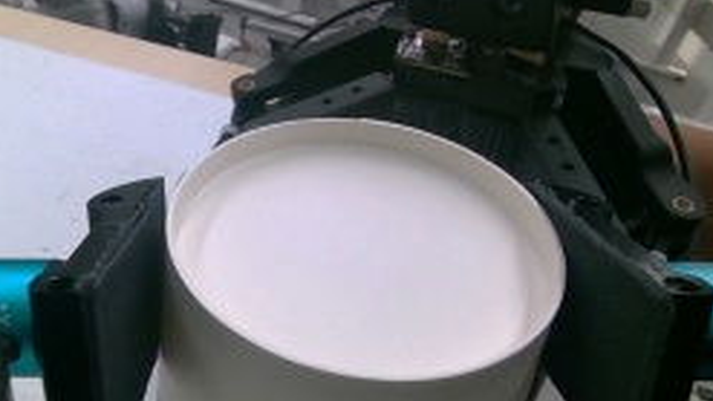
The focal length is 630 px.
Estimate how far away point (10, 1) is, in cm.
209.4
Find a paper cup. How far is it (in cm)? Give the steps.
Pixel: (368, 272)
Edges: (166, 336), (534, 361)
Size in the image = √((534 - 166)² + (361 - 336)²) = 369 px
Actual size ≈ 5.0 cm
Depth = focal length · actual size / size in the image = 630 · 5.0 / 369 = 8.5 cm
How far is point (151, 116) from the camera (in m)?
0.45
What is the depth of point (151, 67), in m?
0.54
